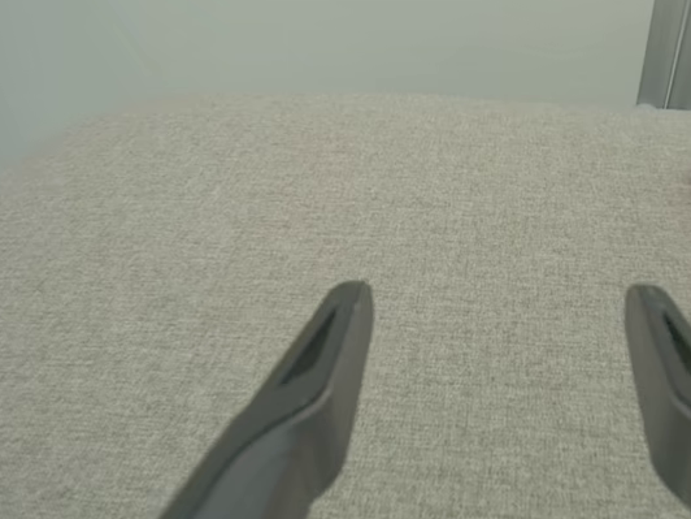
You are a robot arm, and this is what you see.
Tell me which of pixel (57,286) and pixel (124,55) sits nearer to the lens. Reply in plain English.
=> Closer: pixel (57,286)
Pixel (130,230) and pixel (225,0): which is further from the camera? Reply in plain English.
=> pixel (225,0)
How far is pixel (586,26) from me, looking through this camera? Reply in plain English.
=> Depth: 0.623 m.
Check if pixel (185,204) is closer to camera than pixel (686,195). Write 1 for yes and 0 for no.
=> 0
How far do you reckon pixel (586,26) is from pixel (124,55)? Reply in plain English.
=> Straight line: 0.525 m.
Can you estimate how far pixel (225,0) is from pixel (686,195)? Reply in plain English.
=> Best guess: 0.585 m.
